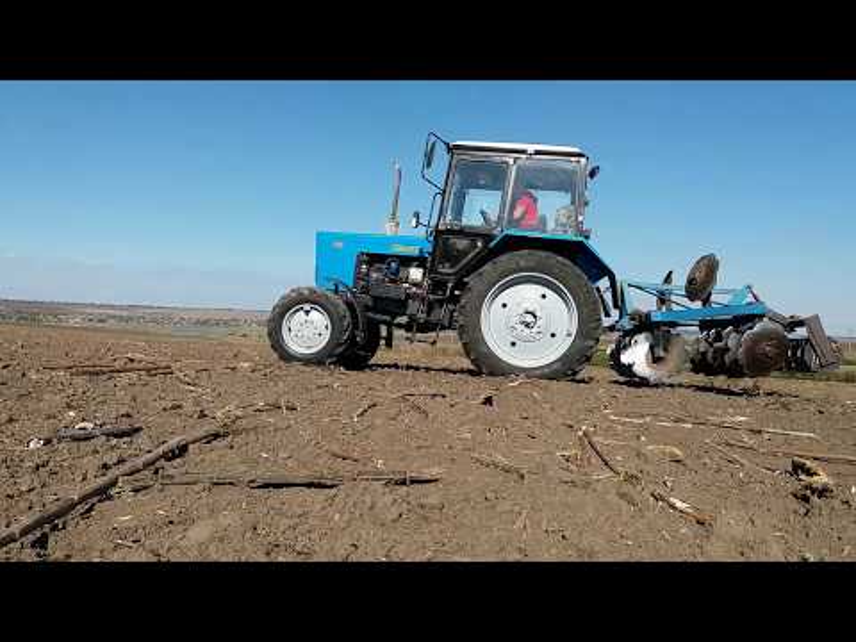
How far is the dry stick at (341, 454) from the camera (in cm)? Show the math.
Opposite edges: (324, 450), (362, 460)
True size ~ 20.2 cm
Apparent size = sqrt((362 - 324)**2 + (460 - 450)**2) = 39 px
Focal length ~ 650 px
Distance from the camera = focal length * true size / apparent size = 650 * 20.2 / 39 = 336.7 cm
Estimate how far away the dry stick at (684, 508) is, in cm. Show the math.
Opposite edges: (652, 491), (711, 524)
True size ~ 29.2 cm
Apparent size = sqrt((711 - 652)**2 + (524 - 491)**2) = 68 px
Distance from the camera = focal length * true size / apparent size = 650 * 29.2 / 68 = 279.1 cm
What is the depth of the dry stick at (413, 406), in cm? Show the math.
Opposite edges: (400, 394), (428, 417)
True size ~ 26.6 cm
Apparent size = sqrt((428 - 400)**2 + (417 - 394)**2) = 36 px
Distance from the camera = focal length * true size / apparent size = 650 * 26.6 / 36 = 480.3 cm
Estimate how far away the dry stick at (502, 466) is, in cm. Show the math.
Opposite edges: (472, 455), (526, 475)
True size ~ 29.6 cm
Apparent size = sqrt((526 - 472)**2 + (475 - 455)**2) = 58 px
Distance from the camera = focal length * true size / apparent size = 650 * 29.6 / 58 = 331.7 cm
